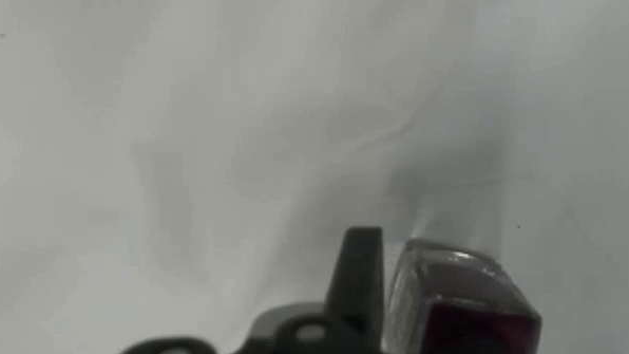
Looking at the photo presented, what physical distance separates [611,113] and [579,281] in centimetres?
4.7

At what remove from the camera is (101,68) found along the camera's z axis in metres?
0.198

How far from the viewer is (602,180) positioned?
0.201 metres

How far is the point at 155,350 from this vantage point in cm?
11.3

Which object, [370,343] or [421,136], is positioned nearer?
[370,343]

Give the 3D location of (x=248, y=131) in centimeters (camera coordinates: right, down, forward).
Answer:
(-1.6, -1.2, 20.0)

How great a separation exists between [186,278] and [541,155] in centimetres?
9.8

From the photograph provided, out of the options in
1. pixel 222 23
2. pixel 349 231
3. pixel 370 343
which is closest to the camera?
pixel 370 343

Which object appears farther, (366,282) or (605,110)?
(605,110)

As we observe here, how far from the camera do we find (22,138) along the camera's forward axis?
201 millimetres

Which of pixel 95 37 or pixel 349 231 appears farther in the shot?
pixel 95 37

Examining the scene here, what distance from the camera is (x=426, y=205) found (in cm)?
20.3

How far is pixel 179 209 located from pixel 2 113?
0.047 meters

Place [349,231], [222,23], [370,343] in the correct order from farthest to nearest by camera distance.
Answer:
[222,23]
[349,231]
[370,343]

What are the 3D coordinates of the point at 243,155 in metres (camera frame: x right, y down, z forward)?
(-0.017, -0.005, 0.201)

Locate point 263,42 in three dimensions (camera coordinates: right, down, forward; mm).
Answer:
(-12, -33, 196)

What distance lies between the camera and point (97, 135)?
20.1 cm

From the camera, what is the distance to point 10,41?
7.75 inches

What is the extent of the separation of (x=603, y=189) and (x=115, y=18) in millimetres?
132

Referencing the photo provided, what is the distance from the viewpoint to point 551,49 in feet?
0.639

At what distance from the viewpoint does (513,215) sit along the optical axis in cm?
20.3

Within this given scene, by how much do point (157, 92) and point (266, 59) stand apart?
27 mm
